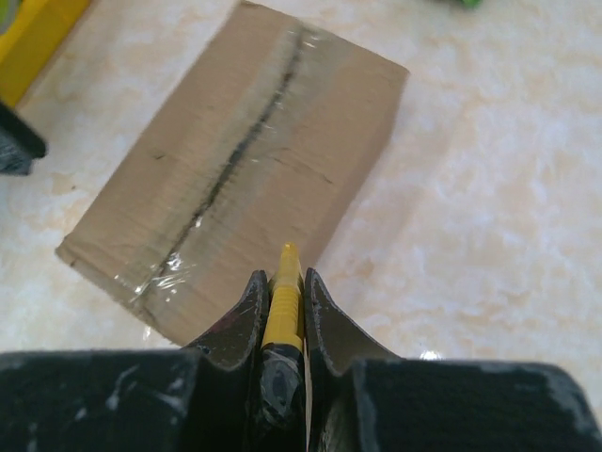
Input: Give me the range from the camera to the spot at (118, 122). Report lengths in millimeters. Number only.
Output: 428
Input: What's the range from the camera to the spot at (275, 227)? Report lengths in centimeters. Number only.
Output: 27.1
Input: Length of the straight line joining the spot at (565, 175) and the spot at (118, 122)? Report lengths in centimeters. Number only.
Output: 48.7
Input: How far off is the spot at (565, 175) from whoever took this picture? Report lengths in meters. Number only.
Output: 0.362
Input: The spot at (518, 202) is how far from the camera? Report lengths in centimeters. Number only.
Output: 36.1
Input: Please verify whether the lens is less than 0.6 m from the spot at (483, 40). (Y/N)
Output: Y
